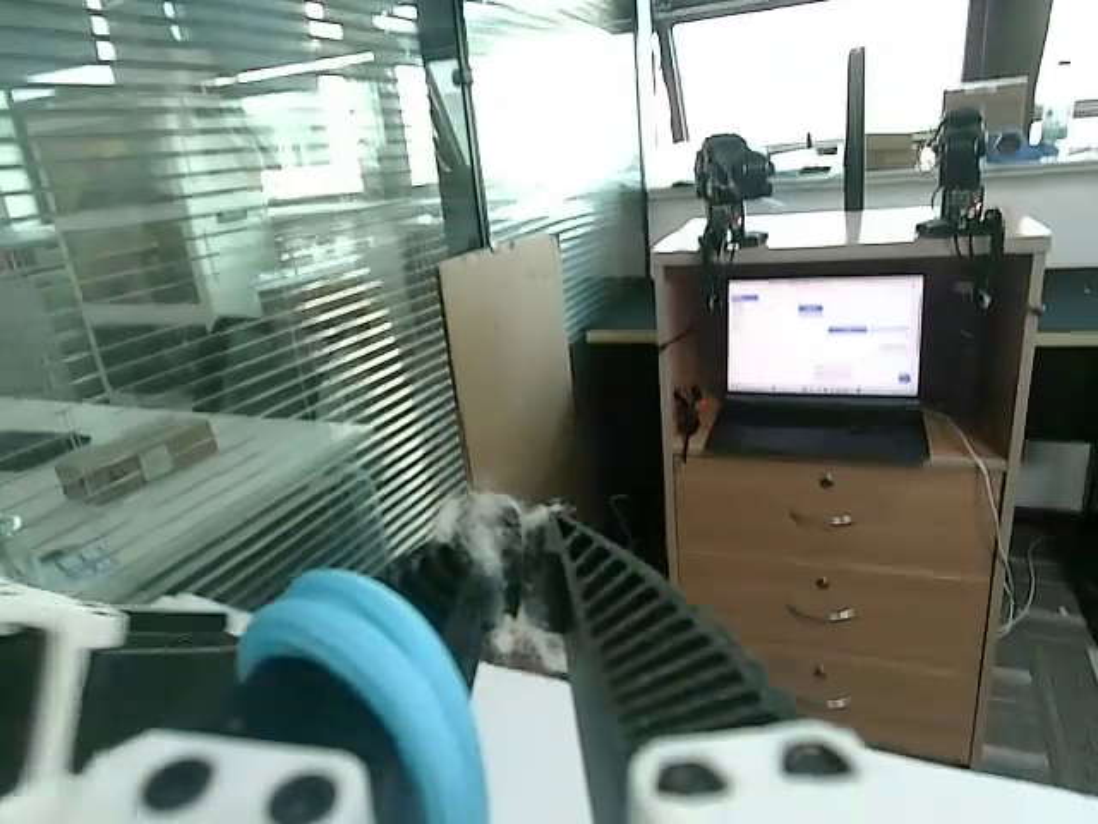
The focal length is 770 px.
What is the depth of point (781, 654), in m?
1.389
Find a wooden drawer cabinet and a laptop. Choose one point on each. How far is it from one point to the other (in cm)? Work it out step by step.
Wooden drawer cabinet: pixel (824, 569), depth ≈ 130.4 cm
Laptop: pixel (824, 352), depth ≈ 139.4 cm
Offset in the image plane ≈ 37.3 cm
Depth offset = 139.4 - 130.4 = 9.0 cm
Straight-line distance = √(offset in the image plane² + depth offset²) = √(37.3² + 9.0²) = 38.4 cm
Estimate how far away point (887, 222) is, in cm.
127.3
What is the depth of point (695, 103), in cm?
228.4
